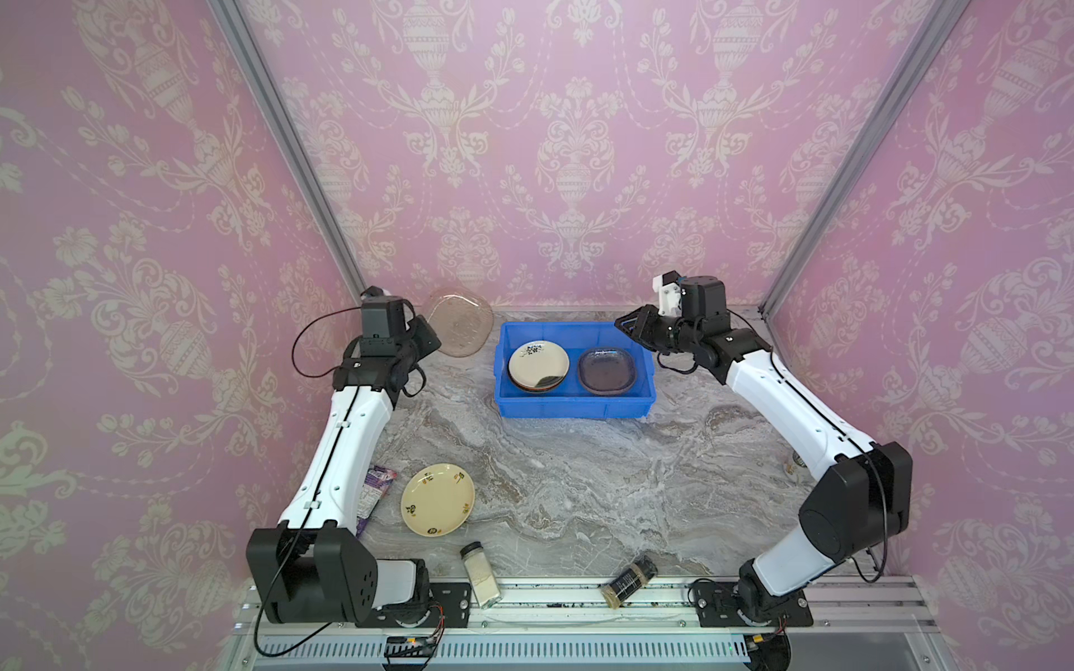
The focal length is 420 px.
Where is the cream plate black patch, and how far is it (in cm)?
(538, 364), 106.4 cm
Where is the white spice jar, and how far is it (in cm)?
(485, 585), 74.8 cm
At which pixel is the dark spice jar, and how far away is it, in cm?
(643, 570), 76.4 cm
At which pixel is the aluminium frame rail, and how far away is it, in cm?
(522, 603), 76.9 cm
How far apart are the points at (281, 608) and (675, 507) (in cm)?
70.3
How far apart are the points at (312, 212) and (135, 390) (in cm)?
55.9
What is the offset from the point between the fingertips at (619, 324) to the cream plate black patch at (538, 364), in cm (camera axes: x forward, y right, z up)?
23.1, -16.7, -9.0
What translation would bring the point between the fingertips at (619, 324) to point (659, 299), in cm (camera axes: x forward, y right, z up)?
-7.6, 6.0, 4.1
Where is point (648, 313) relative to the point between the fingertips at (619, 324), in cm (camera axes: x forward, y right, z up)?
-10.7, 3.1, 1.2
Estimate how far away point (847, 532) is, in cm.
44.5
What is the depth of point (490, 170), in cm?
94.3
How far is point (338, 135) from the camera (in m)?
0.887
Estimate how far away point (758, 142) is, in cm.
88.8
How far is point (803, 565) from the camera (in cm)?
55.2
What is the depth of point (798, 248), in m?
1.085
